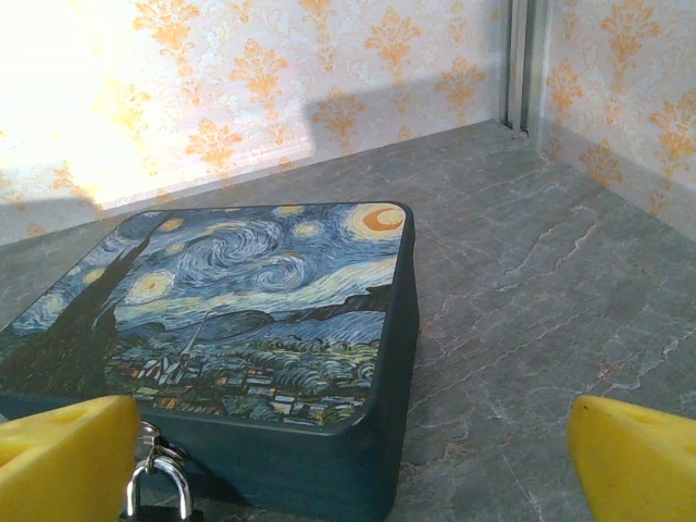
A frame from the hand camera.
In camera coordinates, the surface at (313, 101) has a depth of 46.1 cm.
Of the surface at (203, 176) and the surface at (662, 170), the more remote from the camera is the surface at (203, 176).
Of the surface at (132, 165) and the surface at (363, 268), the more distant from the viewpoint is the surface at (132, 165).
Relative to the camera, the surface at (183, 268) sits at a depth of 20.1 cm.
